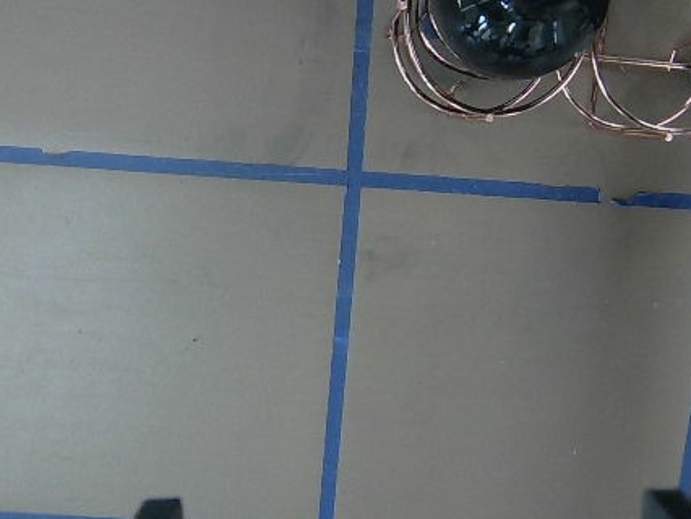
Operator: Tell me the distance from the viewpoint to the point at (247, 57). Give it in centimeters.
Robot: 44.6 centimeters
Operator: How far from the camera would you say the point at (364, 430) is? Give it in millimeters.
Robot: 493 millimeters
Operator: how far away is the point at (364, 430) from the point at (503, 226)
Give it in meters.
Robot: 0.160 meters
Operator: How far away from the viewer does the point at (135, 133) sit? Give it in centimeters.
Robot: 45.4 centimeters
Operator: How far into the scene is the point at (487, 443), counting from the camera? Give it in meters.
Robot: 0.495 meters
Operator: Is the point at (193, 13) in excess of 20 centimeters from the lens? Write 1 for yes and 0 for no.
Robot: 1
